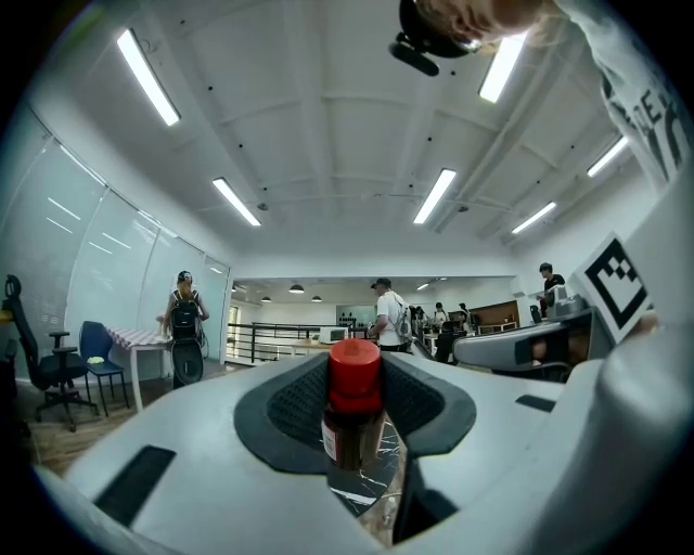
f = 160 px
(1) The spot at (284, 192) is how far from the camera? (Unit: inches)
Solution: 122.2in.
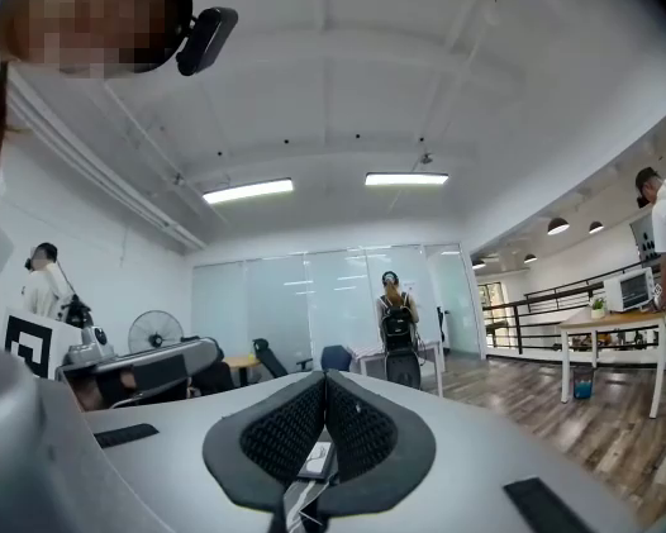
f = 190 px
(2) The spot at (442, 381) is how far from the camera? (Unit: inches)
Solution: 93.1in.
